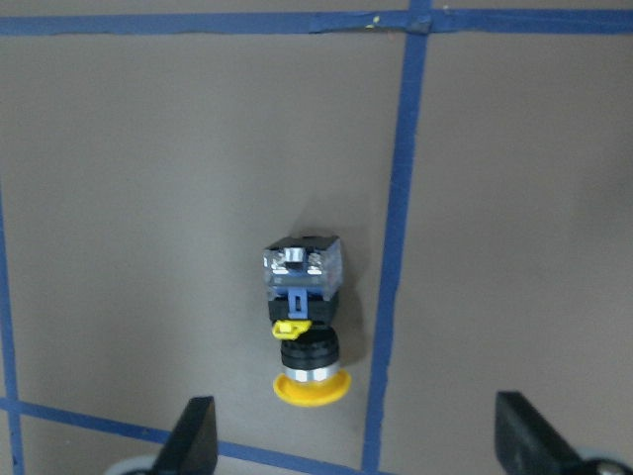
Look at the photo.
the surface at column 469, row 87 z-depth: 0.206 metres.
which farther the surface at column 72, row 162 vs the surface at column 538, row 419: The surface at column 72, row 162.
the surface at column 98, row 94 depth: 0.247 metres.
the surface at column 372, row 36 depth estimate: 0.211 metres.
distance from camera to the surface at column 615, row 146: 0.197 metres.
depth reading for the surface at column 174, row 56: 0.234 metres.
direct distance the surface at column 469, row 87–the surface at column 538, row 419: 0.142 metres.
